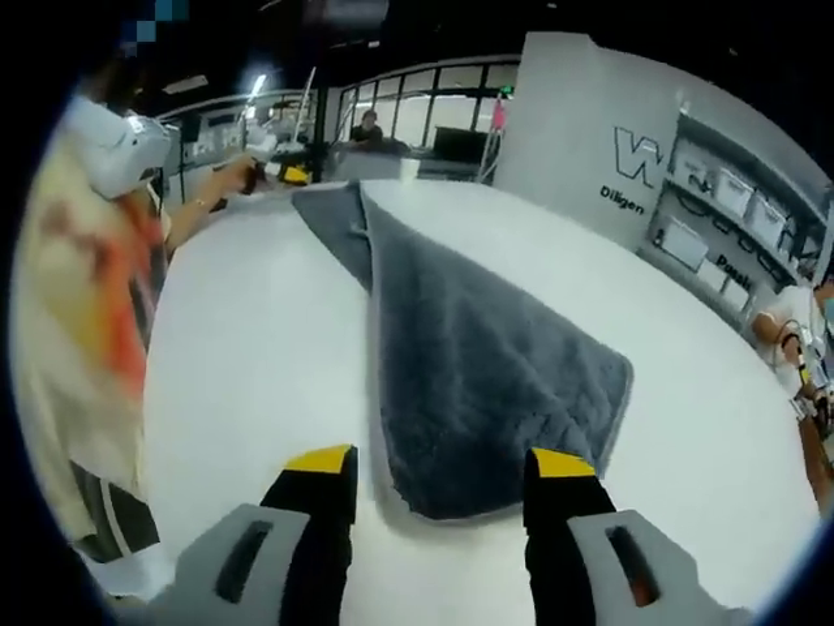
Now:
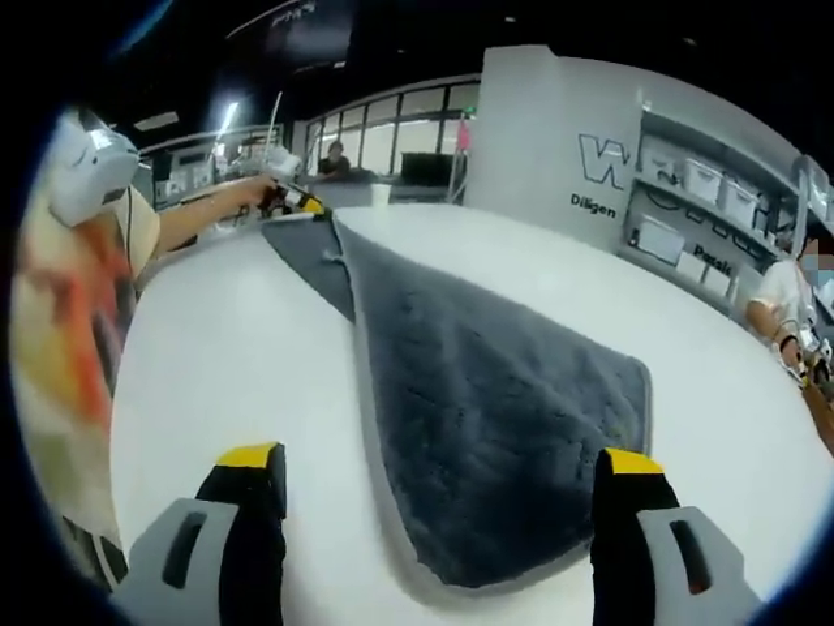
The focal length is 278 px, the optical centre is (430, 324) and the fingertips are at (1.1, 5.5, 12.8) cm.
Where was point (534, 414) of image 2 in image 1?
[511, 387]
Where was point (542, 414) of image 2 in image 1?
[517, 388]
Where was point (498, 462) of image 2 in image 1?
[472, 421]
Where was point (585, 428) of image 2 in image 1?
[552, 406]
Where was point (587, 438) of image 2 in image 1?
[551, 415]
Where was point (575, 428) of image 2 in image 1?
[543, 404]
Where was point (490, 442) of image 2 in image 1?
[469, 405]
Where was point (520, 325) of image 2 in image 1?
[520, 310]
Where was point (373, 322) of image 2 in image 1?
[387, 294]
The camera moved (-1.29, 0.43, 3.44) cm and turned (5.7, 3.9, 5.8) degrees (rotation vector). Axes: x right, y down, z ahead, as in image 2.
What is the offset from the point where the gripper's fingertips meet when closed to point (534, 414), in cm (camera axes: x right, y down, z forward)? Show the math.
In image 1: (511, 387)
Lens distortion: too large to triangulate
Depth by eye ≈ 15.9 cm
Right of the camera ≈ 6.5 cm
Down from the camera ≈ 5.6 cm
From the fingertips = (right, down, depth) - fingertips = (6.5, 5.6, 15.9) - (1.1, 5.5, 12.8) = (5.4, 0.1, 3.1) cm
Is that point where the fingertips would close? no
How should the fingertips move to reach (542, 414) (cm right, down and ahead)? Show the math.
In image 1: (517, 388)
Lens distortion: too large to triangulate
Depth by eye ≈ 15.8 cm
Right of the camera ≈ 7.0 cm
Down from the camera ≈ 5.6 cm
From the fingertips = (right, down, depth) - fingertips = (7.0, 5.6, 15.8) - (1.1, 5.5, 12.8) = (5.9, 0.1, 3.0) cm
Is that point where the fingertips would close? no
